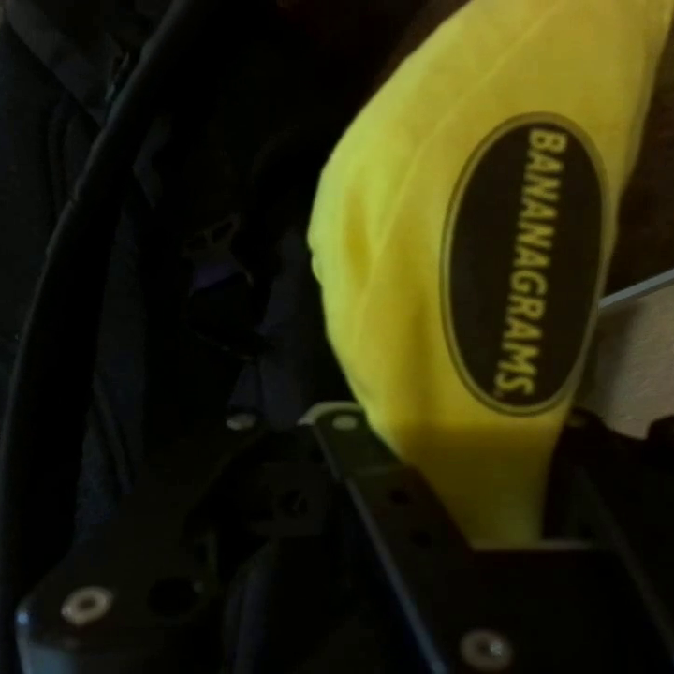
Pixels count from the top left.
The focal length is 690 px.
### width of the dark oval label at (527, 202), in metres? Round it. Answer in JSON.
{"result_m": 0.03}

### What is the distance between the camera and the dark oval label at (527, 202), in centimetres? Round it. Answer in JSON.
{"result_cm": 11}

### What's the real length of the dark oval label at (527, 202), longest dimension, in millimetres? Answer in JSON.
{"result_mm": 49}

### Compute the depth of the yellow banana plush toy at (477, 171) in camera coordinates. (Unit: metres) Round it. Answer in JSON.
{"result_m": 0.11}

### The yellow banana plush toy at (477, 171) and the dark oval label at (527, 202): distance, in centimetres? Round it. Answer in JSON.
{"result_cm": 1}

